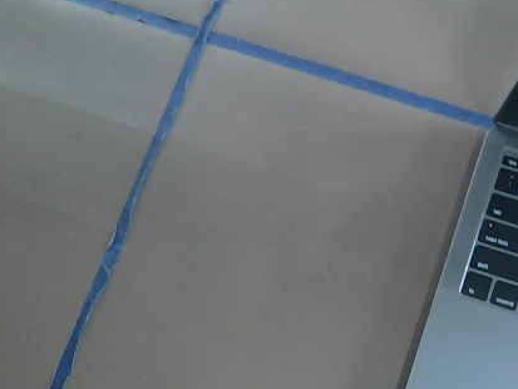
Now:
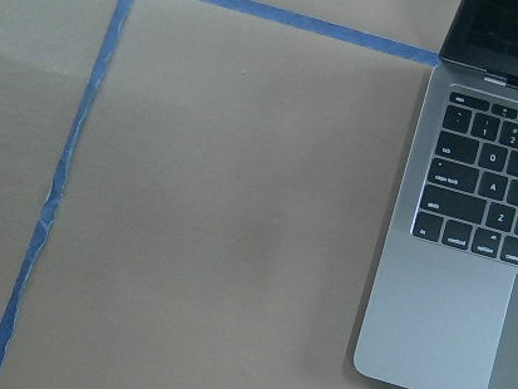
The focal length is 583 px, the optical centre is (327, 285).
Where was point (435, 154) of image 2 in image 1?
[486, 216]
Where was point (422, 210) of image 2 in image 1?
[471, 269]
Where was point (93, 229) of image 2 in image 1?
[152, 274]
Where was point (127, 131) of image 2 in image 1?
[189, 181]
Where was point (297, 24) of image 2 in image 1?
[356, 84]
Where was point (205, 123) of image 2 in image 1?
[263, 177]
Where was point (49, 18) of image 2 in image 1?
[121, 72]
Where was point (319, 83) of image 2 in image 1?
[374, 141]
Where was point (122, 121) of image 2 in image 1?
[185, 172]
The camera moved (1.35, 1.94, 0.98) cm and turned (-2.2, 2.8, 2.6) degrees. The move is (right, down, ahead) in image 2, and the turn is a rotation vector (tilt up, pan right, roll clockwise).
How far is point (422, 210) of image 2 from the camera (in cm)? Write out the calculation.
Same point in image 1: (471, 269)
Lens distortion: small
With the camera's turn undone = (471, 269) rotated by (2.2, -2.8, -2.6) degrees = (440, 241)
Shift in y = 241 - 210 = 31 px
Pixels from centre = 241 - 285 = -44 px
Depth = (focal length * move down - pixels from centre * move ahead) / shift = (583 * 1.94 - (-44) * 0.98) / 31 = (1131.02 - (-43.12)) / 31 = 1174.14 / 31 = 37.9 cm
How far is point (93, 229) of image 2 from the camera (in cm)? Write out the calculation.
Same point in image 1: (152, 274)
Lens distortion: small
With the camera's turn undone = (152, 274) rotated by (2.2, -2.8, -2.6) degrees = (119, 260)
Shift in y = 260 - 229 = 31 px
Pixels from centre = 260 - 285 = -25 px
Depth = (focal length * move down - pixels from centre * move ahead) / shift = (583 * 1.94 - (-25) * 0.98) / 31 = (1131.02 - (-24.5)) / 31 = 1155.52 / 31 = 37.3 cm
